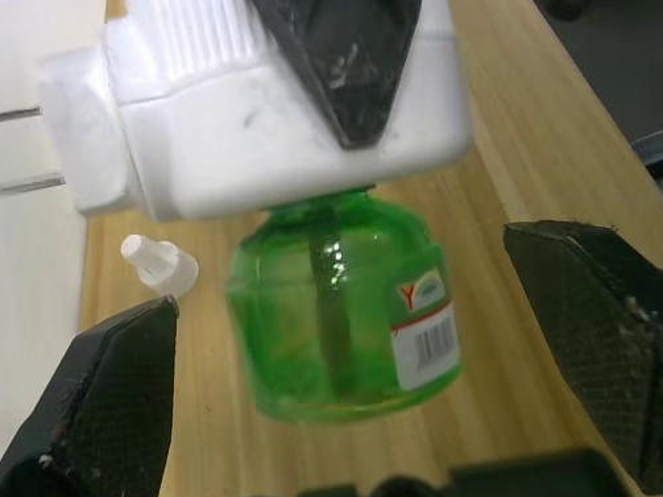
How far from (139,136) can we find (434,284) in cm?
4.9

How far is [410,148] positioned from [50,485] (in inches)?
2.57

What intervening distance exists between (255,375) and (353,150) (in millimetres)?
40

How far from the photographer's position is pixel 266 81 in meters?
0.065

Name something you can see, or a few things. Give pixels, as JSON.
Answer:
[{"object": "bottle", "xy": [342, 306]}]

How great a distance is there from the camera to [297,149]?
68 mm

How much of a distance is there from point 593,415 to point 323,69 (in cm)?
6.6

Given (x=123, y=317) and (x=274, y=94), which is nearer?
(x=274, y=94)

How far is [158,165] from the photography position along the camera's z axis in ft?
0.243

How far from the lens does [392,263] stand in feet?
0.266

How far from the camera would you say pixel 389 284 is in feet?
0.268

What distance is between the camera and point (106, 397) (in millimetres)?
72

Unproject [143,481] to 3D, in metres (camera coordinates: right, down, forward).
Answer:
(-0.029, 0.035, 0.076)

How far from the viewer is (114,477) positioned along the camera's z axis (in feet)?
0.227

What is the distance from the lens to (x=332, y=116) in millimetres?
66

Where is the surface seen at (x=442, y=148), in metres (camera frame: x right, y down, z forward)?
(0.017, -0.015, 0.080)

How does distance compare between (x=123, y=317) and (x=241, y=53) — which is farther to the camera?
(x=123, y=317)
